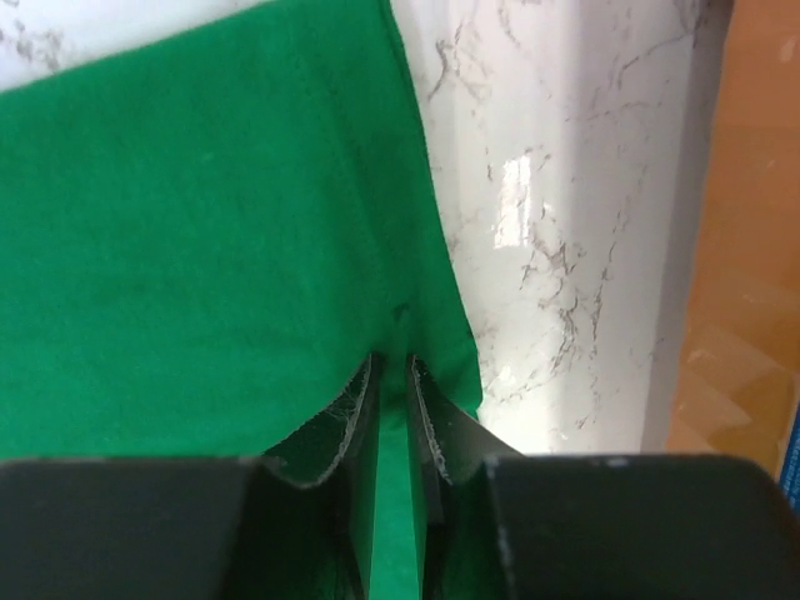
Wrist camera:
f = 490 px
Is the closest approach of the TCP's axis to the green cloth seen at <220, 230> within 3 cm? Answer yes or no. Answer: no
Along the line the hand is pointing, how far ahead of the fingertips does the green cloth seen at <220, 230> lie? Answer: approximately 1.9 cm
